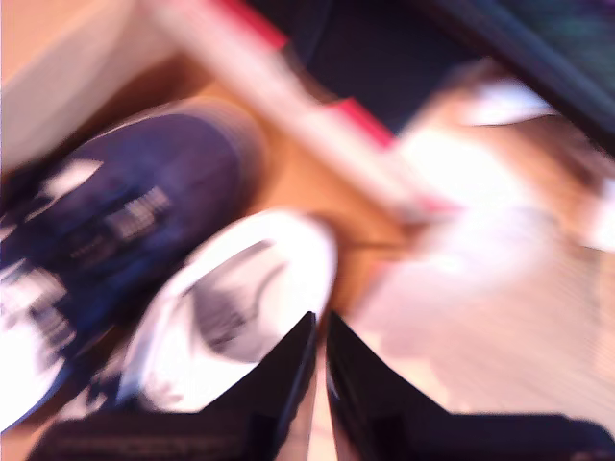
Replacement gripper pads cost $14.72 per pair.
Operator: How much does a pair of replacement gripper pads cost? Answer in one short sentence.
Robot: A pair costs $14.72.
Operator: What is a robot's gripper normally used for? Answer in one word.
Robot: Grasping
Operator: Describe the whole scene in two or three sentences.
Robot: This is a blurry close-up of a cluttered orange-brown surface, with a dark blue rounded item and a white rounded item on the left. A pale strip with red patches runs diagonally near the top, and pale, indistinct items fill the right side. Dark gripper jaws reach in from the bottom edge.
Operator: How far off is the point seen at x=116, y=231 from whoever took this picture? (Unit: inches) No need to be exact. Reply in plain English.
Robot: From the viewpoint of this photo, the point seen at x=116, y=231 is 10 inches away.
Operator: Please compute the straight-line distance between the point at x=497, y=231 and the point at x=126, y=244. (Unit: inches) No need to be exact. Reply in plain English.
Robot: The distance from the point at x=497, y=231 to the point at x=126, y=244 is 10 inches.
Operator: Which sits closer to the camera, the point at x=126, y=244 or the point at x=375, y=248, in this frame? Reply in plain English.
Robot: Between the point at x=126, y=244 and the point at x=375, y=248, the lens is nearest to the point at x=126, y=244.
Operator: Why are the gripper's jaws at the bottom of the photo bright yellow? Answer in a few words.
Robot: They aren't yellow; they're black.
